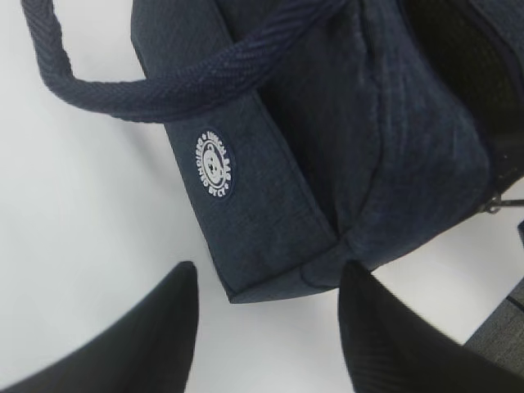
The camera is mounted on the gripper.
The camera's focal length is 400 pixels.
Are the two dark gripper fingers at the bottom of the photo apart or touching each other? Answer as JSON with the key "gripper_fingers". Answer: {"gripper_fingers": "apart"}
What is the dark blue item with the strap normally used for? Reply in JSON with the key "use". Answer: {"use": "carrying things"}
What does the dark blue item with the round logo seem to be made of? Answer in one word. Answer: Fabric
Is the white round logo at pixel (214, 164) on the gripper's right or left side? Answer: left
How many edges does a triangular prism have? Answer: A triangular prism has nine edges.
